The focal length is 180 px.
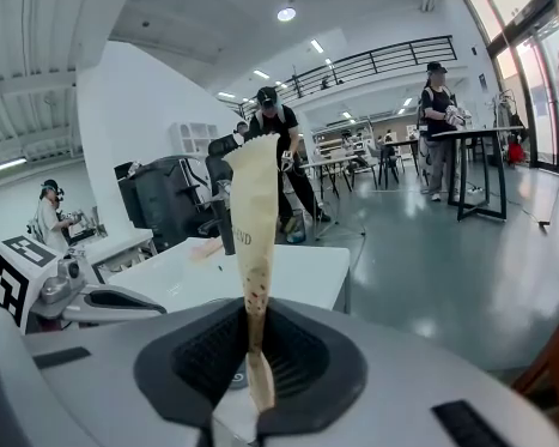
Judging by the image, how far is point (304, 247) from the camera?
0.491 metres

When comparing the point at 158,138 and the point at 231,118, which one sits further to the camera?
the point at 231,118

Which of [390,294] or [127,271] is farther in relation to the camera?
[390,294]

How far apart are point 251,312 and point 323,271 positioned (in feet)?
1.020

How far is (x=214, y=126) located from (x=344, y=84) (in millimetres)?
4003

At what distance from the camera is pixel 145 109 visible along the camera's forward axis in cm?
214.8

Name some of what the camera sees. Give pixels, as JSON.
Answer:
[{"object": "tan paper-wrapped toothbrush", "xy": [250, 219]}]

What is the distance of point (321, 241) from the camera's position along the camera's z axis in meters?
1.567

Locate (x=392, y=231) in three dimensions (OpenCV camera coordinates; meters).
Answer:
(0.960, 0.079, 1.440)

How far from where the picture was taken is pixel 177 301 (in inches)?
14.89

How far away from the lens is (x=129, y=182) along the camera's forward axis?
1.550m

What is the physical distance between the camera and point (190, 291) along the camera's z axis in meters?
0.409

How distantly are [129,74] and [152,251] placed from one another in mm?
3059

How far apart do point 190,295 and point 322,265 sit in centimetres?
32.0

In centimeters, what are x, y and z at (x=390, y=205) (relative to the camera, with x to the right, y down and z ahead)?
(131.5, -19.7, 198.2)

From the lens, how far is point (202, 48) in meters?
4.148

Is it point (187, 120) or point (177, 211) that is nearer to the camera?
point (177, 211)

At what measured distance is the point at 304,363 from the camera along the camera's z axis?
87 millimetres
